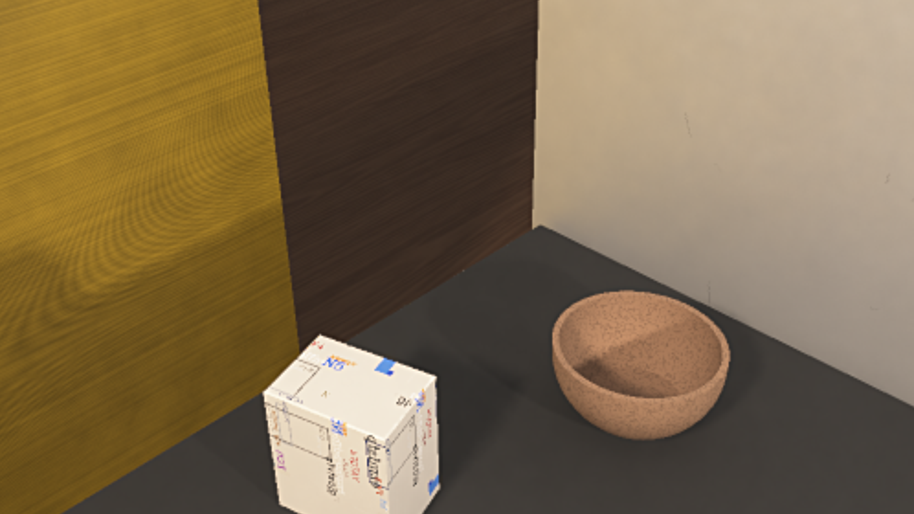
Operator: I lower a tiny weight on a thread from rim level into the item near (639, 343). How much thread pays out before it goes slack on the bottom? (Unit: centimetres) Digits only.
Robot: 3.9
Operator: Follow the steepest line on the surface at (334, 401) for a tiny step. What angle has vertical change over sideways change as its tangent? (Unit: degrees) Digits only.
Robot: 0
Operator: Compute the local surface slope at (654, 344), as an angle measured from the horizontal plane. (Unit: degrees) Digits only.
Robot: 61
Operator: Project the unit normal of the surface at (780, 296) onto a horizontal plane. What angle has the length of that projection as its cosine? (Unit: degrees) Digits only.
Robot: 0
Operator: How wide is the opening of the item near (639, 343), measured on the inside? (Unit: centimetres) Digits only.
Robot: 8.2
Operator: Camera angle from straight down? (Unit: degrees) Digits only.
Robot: 55
